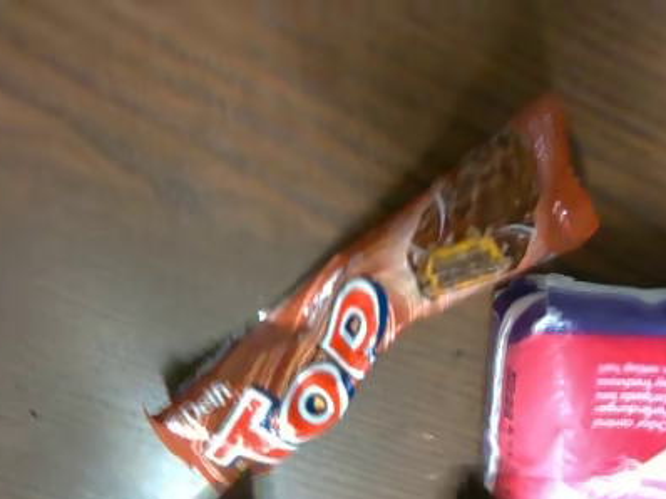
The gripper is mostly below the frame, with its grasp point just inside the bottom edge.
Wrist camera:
Along the approach vector, what's the offset from the TCP to the red-brown snack packet at pixel column 504, row 215? I need it in cm. A rough figure will do. Spell it out.
Answer:
Nine centimetres.
Going by the picture from the wrist, should the gripper shift up or shift down to point at the red-brown snack packet at pixel column 504, row 215?
Answer:
Up.
Please say if the red-brown snack packet at pixel column 504, row 215 is on the left or right of the tool.
Answer:
Right.
